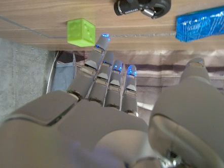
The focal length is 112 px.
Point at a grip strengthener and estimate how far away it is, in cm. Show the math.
Location: (141, 4)
Edge pixels: (115, 2), (171, 2)
Span in the image = 171 − 115 = 56 px
Physical span ≈ 9.8 cm
Depth = focal length × physical span / span in the image = 112 × 9.8 / 56 = 19.6 cm
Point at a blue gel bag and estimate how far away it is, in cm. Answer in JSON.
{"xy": [223, 17], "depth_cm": 23.9}
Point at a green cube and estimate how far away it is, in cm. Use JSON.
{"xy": [81, 32], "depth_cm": 29.2}
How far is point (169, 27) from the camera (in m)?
0.331
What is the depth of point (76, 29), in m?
0.297
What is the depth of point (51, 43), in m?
0.561
